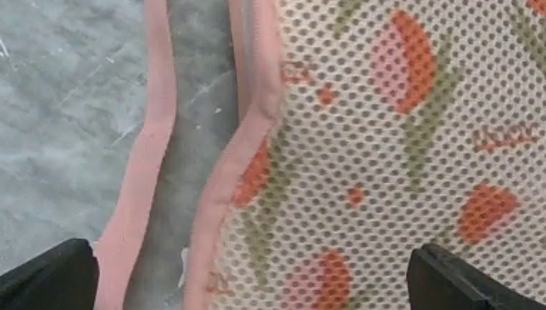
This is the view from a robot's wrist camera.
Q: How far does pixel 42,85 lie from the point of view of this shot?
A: 21.8 cm
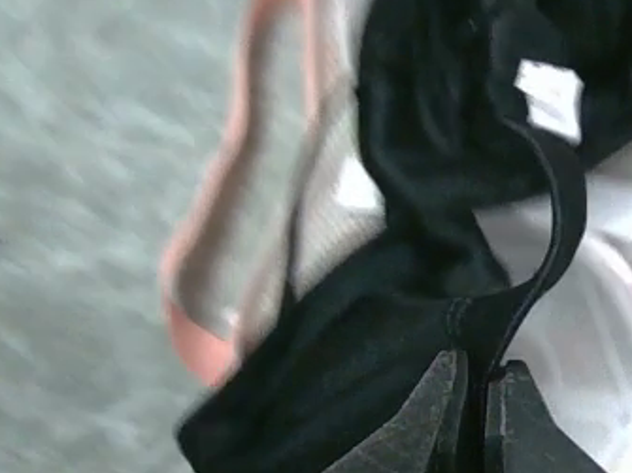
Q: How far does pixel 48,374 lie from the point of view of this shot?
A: 38.1 cm
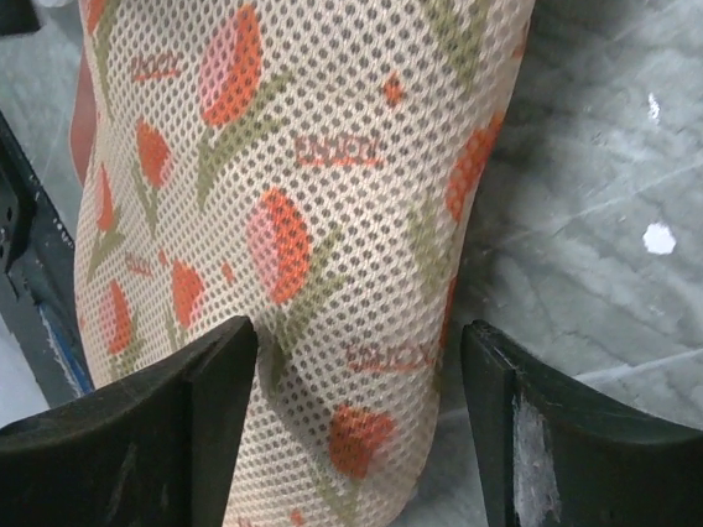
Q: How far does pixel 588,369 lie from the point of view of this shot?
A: 13.7 cm
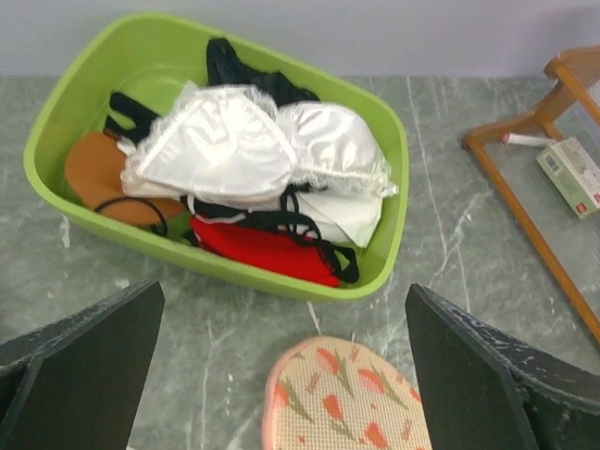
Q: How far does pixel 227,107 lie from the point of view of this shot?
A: 47.5 cm
